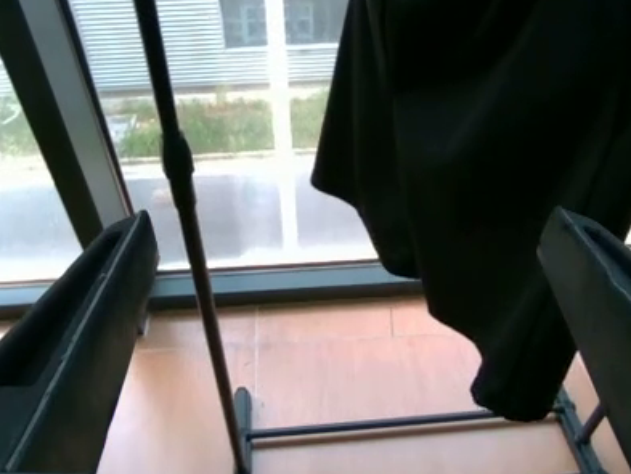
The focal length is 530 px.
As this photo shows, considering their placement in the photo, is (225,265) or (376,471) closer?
(376,471)

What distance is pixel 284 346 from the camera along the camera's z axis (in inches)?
54.52

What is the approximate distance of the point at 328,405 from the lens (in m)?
1.248

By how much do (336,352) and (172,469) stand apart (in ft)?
1.580

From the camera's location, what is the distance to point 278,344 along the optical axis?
4.563ft

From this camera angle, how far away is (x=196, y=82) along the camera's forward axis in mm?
1166

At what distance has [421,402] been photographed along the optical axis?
1243 mm

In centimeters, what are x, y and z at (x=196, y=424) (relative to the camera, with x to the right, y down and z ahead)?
(-28.5, 45.0, 123.4)

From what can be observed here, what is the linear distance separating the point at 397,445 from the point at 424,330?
34.2cm

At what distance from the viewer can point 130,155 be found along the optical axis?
4.119ft

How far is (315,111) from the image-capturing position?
1.235m

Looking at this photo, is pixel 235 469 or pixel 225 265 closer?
pixel 235 469

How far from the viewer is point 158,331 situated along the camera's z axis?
4.753ft

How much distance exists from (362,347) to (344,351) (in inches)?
1.88

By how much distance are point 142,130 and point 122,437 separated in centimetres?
72.6

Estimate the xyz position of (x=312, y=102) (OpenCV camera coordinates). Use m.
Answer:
(-0.008, -0.313, 1.218)

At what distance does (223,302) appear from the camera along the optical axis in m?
1.489

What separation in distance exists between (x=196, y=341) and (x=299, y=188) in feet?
1.638

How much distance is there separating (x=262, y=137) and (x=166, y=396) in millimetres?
687

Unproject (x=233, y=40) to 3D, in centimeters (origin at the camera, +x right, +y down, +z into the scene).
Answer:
(-17.4, -41.5, 111.0)
